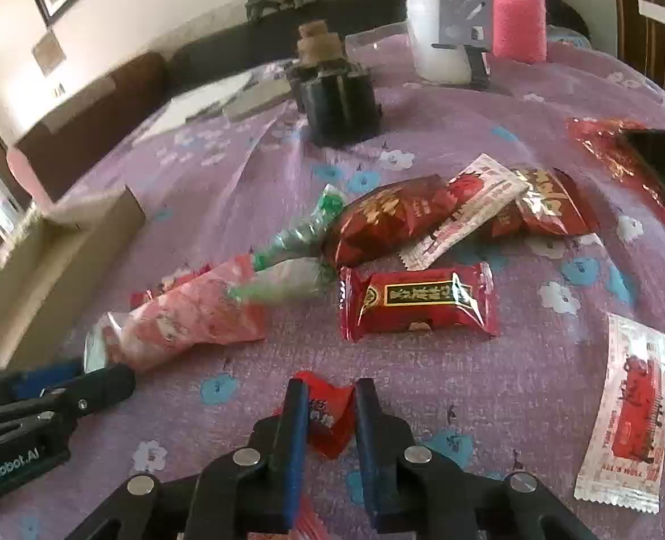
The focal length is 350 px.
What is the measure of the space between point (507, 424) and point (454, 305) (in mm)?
51

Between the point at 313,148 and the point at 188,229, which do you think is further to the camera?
the point at 313,148

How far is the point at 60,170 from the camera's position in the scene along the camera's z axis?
106.8 centimetres

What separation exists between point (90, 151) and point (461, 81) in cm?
149.8

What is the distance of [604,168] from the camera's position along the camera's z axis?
17.6 centimetres

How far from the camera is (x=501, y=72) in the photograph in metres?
0.326

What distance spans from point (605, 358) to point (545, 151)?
15.4cm

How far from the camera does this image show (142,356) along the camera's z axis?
155 millimetres

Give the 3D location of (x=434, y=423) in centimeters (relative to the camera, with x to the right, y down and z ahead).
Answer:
(3.8, 5.5, 11.6)

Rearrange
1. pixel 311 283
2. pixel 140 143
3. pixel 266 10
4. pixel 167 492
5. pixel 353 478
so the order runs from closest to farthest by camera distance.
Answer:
pixel 167 492 < pixel 353 478 < pixel 311 283 < pixel 140 143 < pixel 266 10

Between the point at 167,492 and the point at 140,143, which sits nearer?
the point at 167,492

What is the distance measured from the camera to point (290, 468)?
0.243ft

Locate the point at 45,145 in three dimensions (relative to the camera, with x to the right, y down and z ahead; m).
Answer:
(-1.125, -0.525, 0.975)

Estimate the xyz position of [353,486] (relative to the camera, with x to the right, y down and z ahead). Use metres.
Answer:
(0.008, 0.076, 0.107)

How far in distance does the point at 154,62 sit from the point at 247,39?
2.028ft

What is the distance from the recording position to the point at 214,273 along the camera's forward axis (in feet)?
0.553

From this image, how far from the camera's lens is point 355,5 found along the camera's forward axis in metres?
1.116

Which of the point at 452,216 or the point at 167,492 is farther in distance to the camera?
the point at 452,216

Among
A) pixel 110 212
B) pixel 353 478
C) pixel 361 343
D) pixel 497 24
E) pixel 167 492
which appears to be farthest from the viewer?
pixel 497 24

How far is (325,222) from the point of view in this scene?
0.626 ft

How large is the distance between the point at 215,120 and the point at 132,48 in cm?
183.4

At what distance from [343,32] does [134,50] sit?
128.6 centimetres

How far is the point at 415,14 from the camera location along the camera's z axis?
293mm
